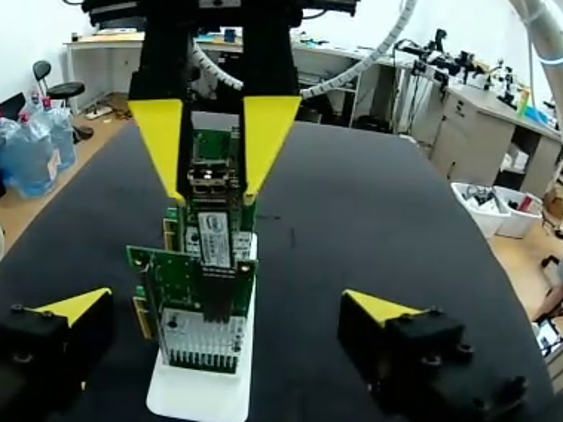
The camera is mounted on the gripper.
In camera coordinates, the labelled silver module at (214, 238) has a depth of 0.123 m.
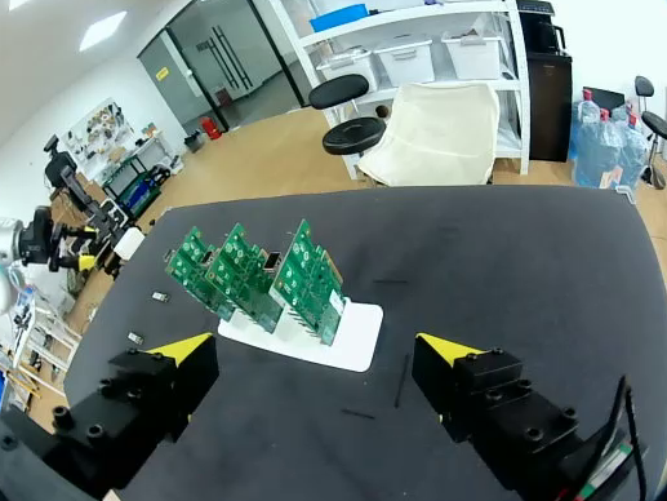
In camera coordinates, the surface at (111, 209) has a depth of 2.095 m.
